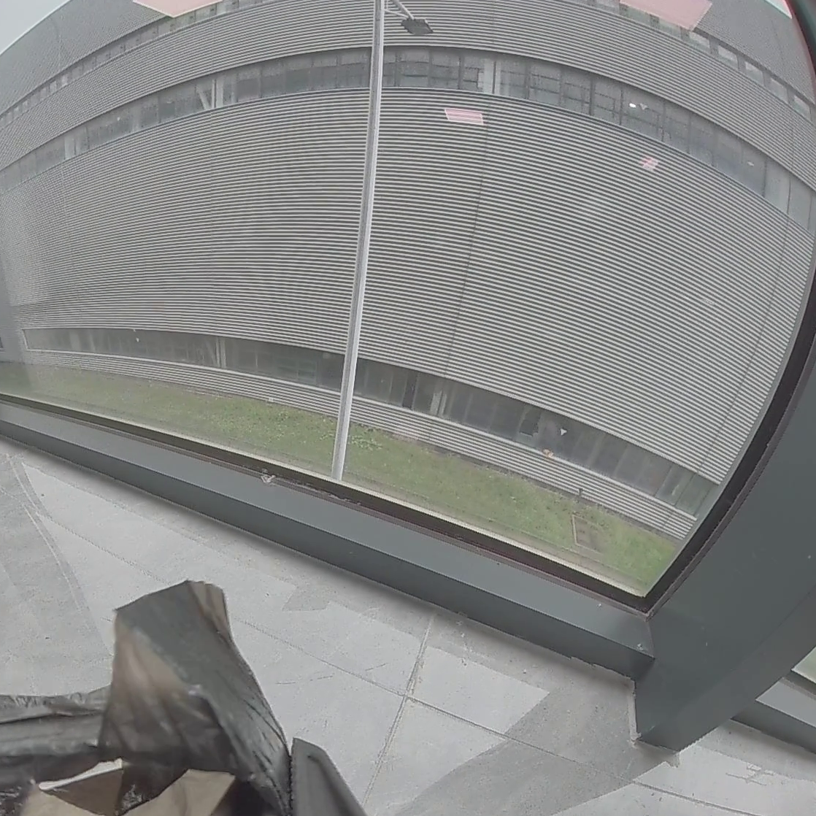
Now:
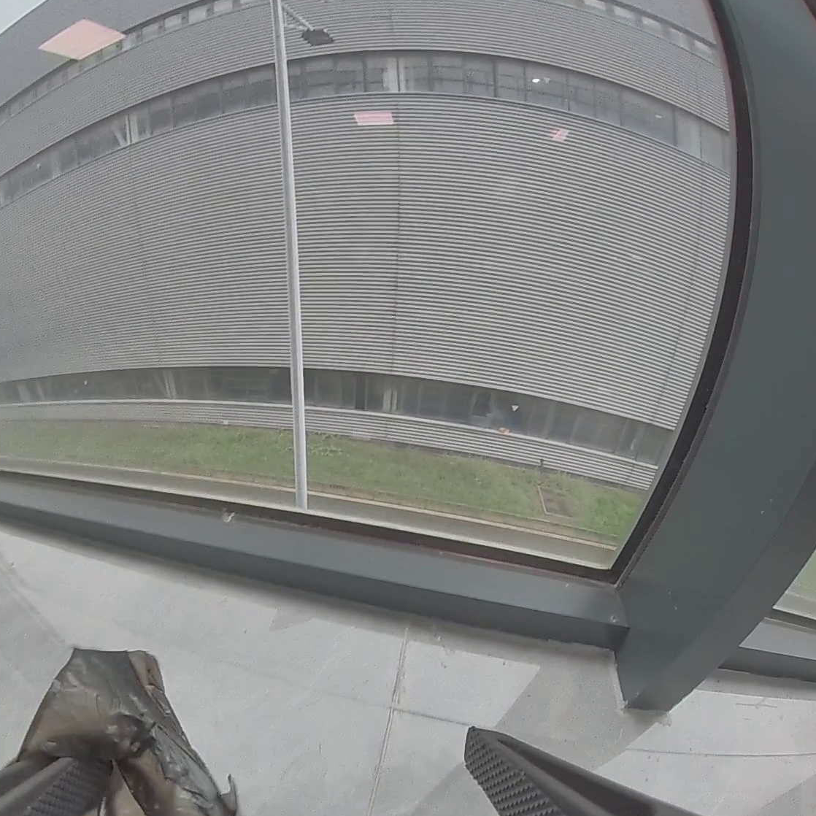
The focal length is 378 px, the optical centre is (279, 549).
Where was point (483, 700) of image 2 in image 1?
[498, 705]
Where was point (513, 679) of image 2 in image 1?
[531, 689]
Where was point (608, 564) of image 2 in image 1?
[642, 592]
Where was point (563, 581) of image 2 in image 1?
[597, 600]
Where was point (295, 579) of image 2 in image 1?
[327, 550]
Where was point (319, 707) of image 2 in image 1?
[332, 681]
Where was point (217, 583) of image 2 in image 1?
[246, 542]
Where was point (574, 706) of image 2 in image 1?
[588, 727]
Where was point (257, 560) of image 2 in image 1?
[291, 525]
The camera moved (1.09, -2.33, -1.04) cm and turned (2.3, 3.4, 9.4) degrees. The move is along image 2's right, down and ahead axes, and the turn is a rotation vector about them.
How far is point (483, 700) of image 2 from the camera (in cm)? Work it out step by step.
Same point in image 1: (498, 705)
Lens distortion: too large to triangulate
Depth ≈ 32.5 cm
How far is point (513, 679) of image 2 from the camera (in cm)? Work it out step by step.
Same point in image 1: (531, 689)
Lens distortion: too large to triangulate
Depth ≈ 33.6 cm
